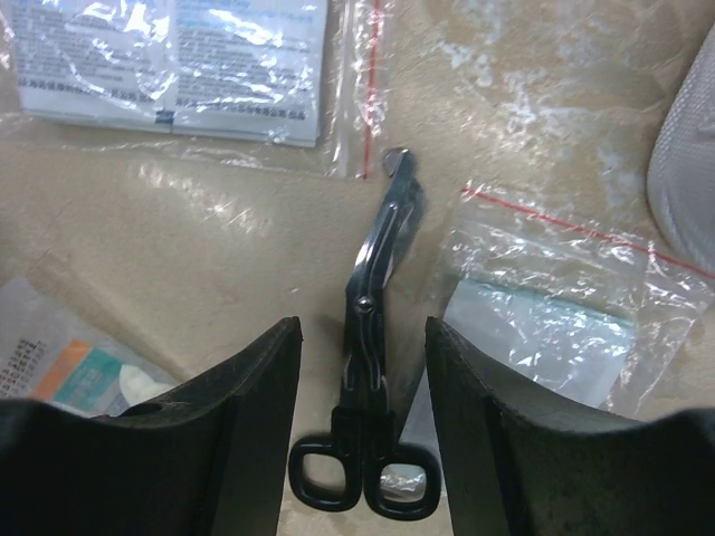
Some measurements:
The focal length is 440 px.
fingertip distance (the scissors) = 2.0 inches
